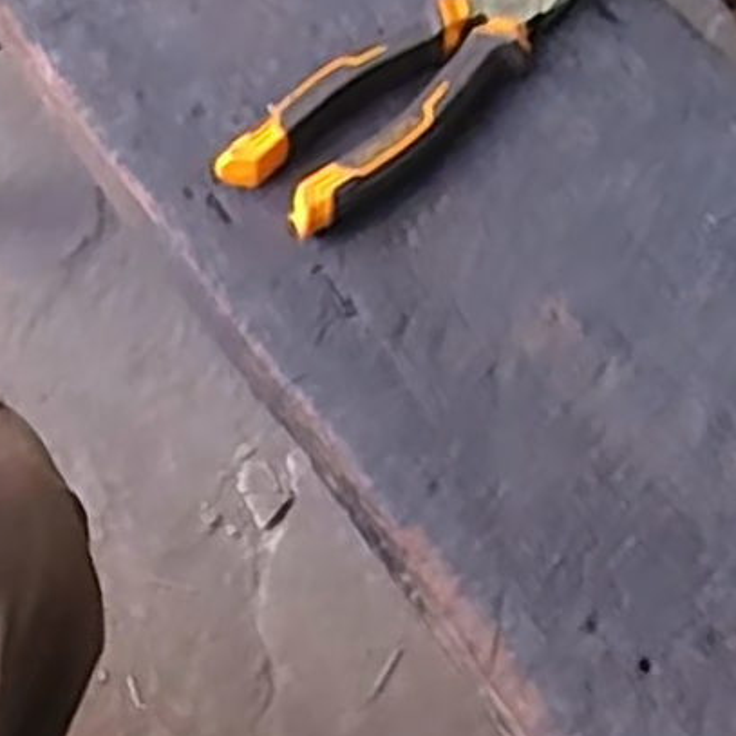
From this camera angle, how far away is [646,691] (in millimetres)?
457

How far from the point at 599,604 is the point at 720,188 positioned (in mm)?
187

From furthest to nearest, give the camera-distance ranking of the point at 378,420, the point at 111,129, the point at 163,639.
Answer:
the point at 163,639 > the point at 111,129 > the point at 378,420

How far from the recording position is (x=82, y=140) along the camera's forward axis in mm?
563

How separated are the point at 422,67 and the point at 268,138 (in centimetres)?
7.4

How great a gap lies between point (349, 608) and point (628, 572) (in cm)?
42.9

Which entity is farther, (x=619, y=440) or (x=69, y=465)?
(x=69, y=465)

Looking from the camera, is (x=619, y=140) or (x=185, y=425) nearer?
(x=619, y=140)

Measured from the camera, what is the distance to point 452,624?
467 millimetres

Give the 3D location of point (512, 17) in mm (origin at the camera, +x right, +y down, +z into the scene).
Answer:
(58, -144, 569)

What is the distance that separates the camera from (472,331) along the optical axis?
520 millimetres

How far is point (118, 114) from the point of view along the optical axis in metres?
0.555

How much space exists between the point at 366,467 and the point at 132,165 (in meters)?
0.164

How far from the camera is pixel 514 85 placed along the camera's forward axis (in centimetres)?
57.5

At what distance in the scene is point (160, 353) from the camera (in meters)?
0.973

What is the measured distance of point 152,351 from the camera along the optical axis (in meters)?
0.974

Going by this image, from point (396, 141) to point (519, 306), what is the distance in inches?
3.16

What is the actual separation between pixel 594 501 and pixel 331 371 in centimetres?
10.7

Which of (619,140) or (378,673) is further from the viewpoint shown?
(378,673)

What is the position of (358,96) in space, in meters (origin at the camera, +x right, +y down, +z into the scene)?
(-0.005, -0.111, 0.557)

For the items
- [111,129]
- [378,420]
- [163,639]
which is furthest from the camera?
[163,639]

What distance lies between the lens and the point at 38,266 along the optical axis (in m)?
0.989

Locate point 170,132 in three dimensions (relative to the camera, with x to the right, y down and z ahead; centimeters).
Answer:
(-8.2, -9.7, 55.2)
